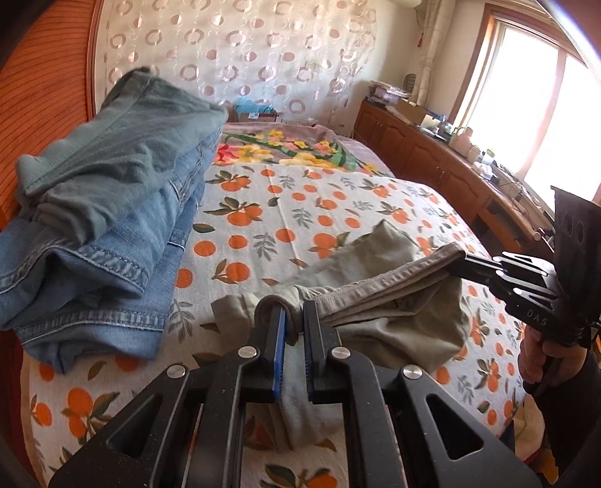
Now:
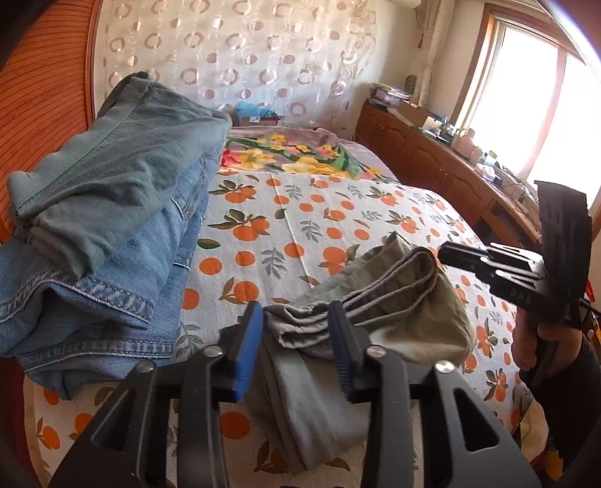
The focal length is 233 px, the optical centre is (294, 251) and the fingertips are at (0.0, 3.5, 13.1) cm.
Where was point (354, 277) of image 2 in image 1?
[342, 260]
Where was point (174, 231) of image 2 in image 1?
[171, 210]
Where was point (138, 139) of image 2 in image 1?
[139, 127]
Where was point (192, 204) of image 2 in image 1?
[188, 187]
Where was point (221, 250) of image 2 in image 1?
[215, 234]
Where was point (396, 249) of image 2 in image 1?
[383, 234]
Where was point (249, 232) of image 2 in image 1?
[243, 218]
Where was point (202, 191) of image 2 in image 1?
[198, 177]
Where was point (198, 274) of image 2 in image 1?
[192, 255]
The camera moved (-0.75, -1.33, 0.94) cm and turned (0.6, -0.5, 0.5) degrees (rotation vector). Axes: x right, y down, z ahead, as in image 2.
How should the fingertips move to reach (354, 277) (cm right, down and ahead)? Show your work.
Same point in image 1: (342, 260)
Lens distortion: small
Corrected for the turn = (342, 260) rotated by (-0.6, 0.5, -0.5) degrees = (344, 262)
Shift in y = 262 - 277 = -15 px
Pixels from centre = 262 - 251 = 11 px
Depth = (focal length * move down - pixels from centre * move ahead) / shift = (233 * (-1.33) - 11 * 0.94) / (-15) = (-309.89 - 10.34) / (-15) = -320.23 / (-15) = 21.3 cm
Right of the camera = (x - centre x) * depth / focal length = (354 - 294) * 21.3 / 233 = 5.5 cm
Down from the camera = (y - centre y) * depth / focal length = (277 - 251) * 21.3 / 233 = 2.4 cm
Offset = (right, down, depth) - fingertips = (5.5, 2.4, 21.3) - (0.0, 3.5, 13.1) = (5.5, -1.1, 8.2) cm
Would the fingertips close on that exact spot? no
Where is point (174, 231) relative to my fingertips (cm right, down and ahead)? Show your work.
Same point in image 1: (171, 210)
Lens distortion: too large to triangulate
Estimated depth ~ 13.2 cm
Right of the camera ~ -7.6 cm
Down from the camera ~ -1.3 cm
Offset = (right, down, depth) - fingertips = (-7.6, -1.3, 13.2) - (0.0, 3.5, 13.1) = (-7.6, -4.8, 0.1) cm
Would the fingertips close on that exact spot? no
